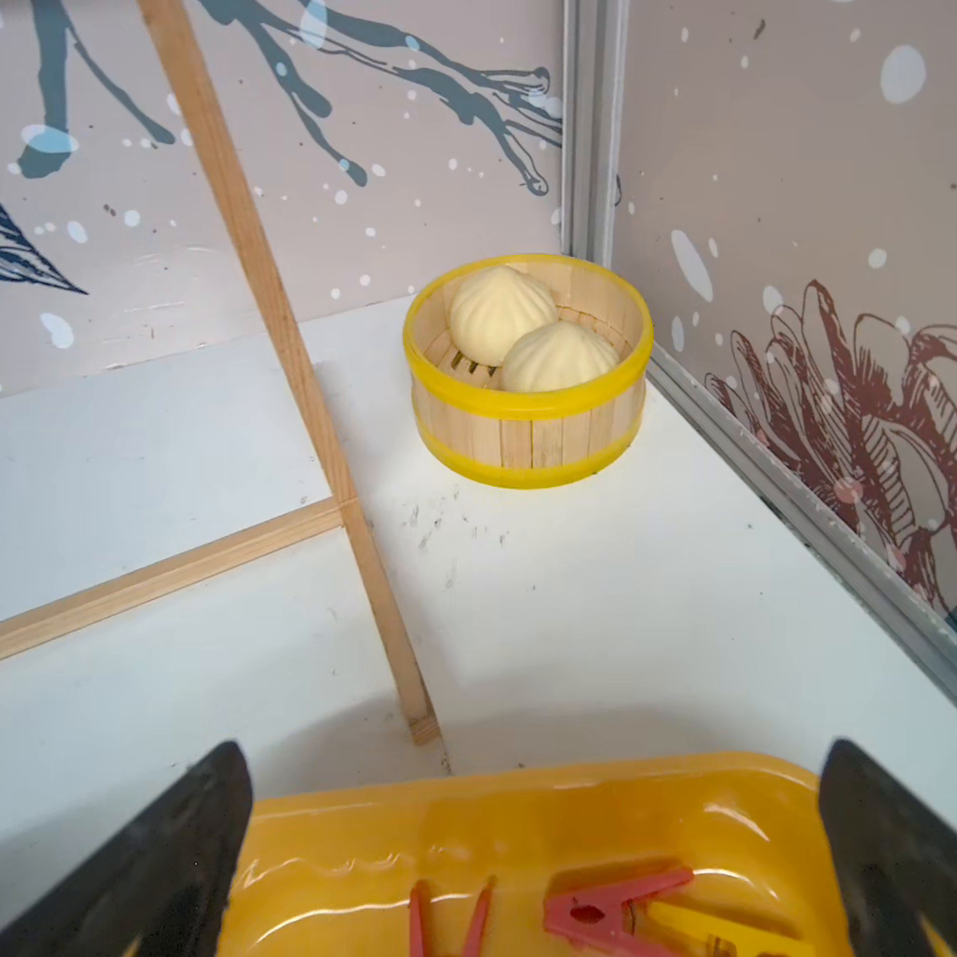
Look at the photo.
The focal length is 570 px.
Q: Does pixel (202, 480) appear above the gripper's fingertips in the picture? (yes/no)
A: yes
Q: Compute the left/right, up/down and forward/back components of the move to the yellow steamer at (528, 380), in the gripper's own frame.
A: left by 3 millimetres, down by 31 millimetres, forward by 253 millimetres
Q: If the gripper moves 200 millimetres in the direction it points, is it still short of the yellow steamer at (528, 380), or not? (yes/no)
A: yes
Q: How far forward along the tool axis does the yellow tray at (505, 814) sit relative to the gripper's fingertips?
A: around 57 millimetres
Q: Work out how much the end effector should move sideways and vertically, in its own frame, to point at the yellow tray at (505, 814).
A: left by 9 millimetres, down by 102 millimetres
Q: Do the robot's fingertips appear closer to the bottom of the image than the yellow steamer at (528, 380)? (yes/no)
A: yes
